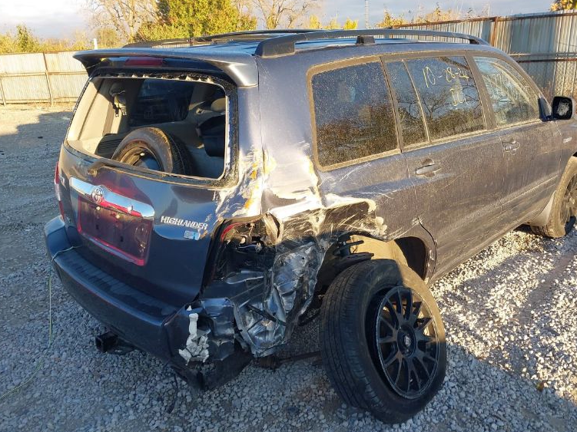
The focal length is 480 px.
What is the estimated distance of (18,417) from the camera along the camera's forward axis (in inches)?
106

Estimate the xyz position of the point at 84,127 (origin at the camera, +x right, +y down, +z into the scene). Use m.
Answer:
(-1.36, -0.59, 3.18)

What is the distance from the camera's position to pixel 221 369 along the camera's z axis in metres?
2.17

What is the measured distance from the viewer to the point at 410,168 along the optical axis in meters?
2.83

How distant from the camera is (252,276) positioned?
2184 millimetres

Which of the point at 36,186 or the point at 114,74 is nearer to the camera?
the point at 114,74

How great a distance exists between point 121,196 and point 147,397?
1.23 m

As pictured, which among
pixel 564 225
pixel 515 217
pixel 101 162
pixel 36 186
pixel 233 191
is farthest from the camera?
pixel 36 186

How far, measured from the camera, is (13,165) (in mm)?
9385

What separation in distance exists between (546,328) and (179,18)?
74.1 ft

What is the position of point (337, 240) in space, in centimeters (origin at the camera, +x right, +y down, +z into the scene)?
(26, 13, 254)

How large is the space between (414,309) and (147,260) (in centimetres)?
152

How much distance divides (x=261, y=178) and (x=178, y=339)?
81 centimetres

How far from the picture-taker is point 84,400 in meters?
2.81

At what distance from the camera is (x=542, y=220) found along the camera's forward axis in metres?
4.62

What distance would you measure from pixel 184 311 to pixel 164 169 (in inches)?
30.7

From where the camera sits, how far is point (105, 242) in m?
2.61

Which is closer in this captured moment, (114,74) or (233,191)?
(233,191)

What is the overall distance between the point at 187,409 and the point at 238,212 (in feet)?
4.32

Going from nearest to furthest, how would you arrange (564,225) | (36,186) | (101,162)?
1. (101,162)
2. (564,225)
3. (36,186)

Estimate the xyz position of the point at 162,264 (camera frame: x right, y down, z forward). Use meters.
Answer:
(-0.60, 0.23, 2.29)

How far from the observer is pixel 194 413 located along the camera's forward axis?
2.68m

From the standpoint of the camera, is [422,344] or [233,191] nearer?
[233,191]
